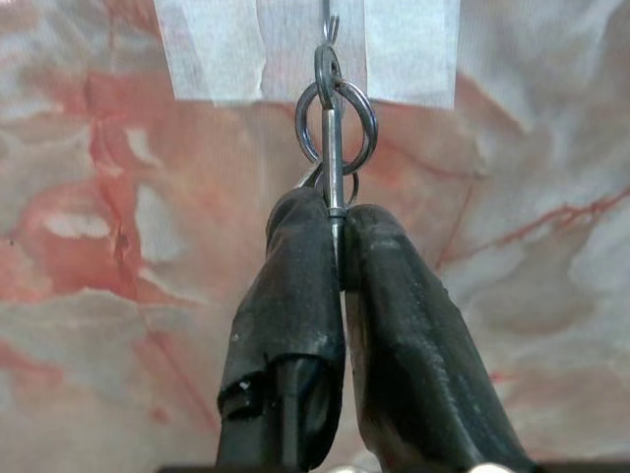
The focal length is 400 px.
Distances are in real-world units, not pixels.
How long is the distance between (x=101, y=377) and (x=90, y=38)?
0.152 metres

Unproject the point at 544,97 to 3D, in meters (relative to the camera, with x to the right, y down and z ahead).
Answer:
(0.085, -0.050, 0.145)

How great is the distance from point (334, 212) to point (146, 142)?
0.289ft

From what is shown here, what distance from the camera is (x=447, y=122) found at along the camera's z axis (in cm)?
14.7

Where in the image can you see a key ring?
(370, 128)

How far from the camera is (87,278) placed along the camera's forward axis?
0.171m

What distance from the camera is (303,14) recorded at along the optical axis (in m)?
0.130

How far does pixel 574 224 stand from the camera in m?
0.168

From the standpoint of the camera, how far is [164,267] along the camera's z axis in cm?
17.1

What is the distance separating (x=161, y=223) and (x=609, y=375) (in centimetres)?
24.8

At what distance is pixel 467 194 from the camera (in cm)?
16.0

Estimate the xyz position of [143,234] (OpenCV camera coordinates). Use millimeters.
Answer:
(-70, 1, 164)

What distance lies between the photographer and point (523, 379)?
8.31 inches

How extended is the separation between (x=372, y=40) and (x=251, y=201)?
7.4 centimetres

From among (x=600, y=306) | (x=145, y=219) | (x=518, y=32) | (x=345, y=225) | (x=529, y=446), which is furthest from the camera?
(x=529, y=446)

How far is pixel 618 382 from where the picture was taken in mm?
225

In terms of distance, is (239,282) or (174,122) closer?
(174,122)

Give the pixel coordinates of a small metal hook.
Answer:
(328, 25)

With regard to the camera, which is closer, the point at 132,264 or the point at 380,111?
the point at 380,111
